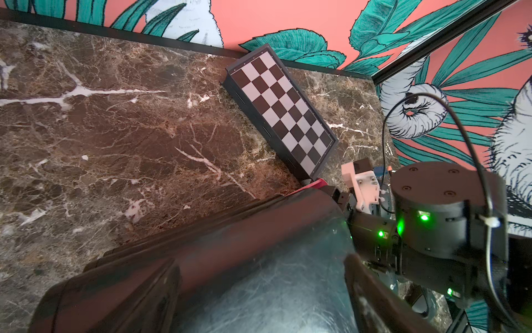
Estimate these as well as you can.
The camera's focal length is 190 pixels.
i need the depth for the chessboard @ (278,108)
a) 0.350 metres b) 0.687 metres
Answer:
a)
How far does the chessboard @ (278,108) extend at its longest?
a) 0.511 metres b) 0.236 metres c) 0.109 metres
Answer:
b)
